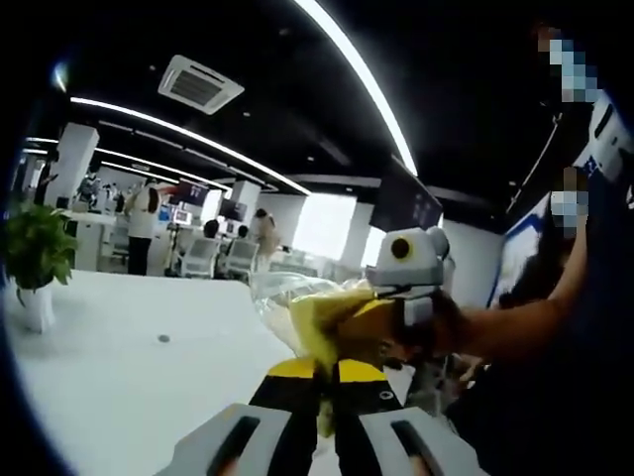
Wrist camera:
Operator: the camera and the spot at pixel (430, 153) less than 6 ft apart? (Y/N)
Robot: N.
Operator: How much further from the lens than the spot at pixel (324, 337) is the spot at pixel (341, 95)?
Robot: About 5.8 ft.
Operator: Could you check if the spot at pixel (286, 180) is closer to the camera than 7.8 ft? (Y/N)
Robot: N.
